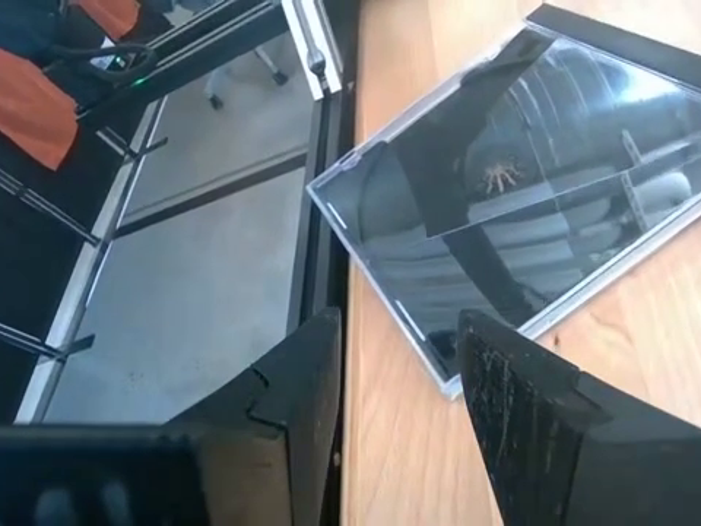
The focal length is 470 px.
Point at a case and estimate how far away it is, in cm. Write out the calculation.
Location: (542, 170)
Opposite edges: (379, 290), (696, 55)
Span in the image = √((696 - 379)² + (290 - 55)²) = 395 px
Real span ≈ 15.2 cm
Depth = focal length × real span / span in the image = 470 × 15.2 / 395 = 18.1 cm
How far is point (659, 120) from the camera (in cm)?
17.2
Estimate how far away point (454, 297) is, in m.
0.176
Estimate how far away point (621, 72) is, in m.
0.192
